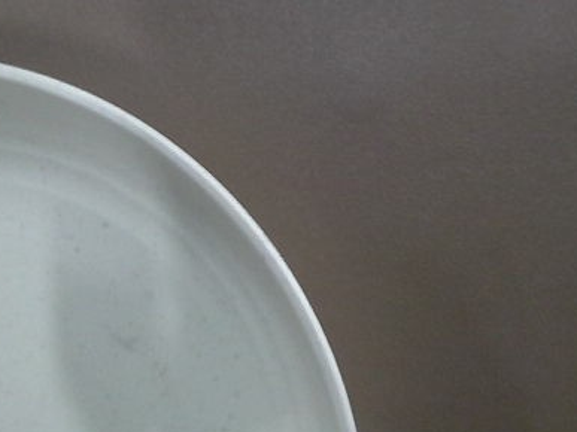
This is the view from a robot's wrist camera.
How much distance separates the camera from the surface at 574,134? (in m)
Depth: 0.163 m.
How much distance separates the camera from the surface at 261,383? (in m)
Depth: 0.168 m.
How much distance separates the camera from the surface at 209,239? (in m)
Depth: 0.166 m.
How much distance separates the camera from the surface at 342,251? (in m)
Depth: 0.172 m.
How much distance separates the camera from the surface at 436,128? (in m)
Depth: 0.167 m.
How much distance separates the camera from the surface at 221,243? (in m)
Depth: 0.164 m.
